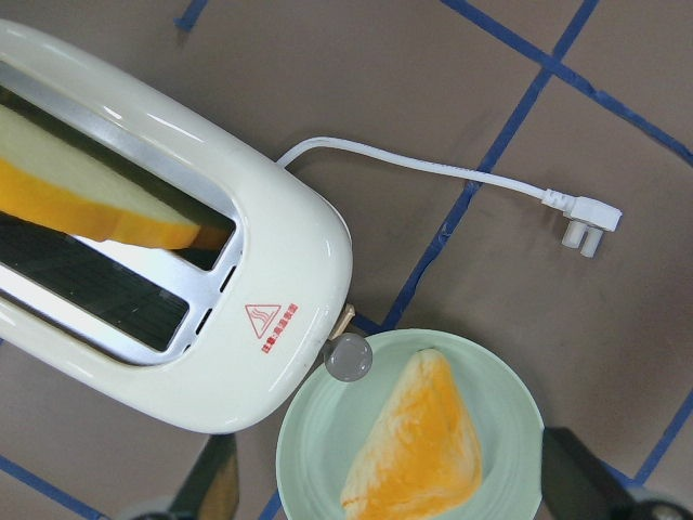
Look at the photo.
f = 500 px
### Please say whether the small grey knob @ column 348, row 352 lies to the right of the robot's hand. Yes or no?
No

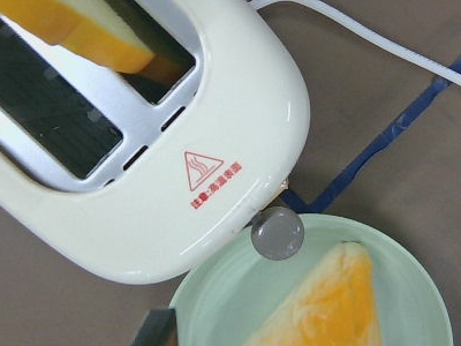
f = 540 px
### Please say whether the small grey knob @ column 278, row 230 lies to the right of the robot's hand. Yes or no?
No

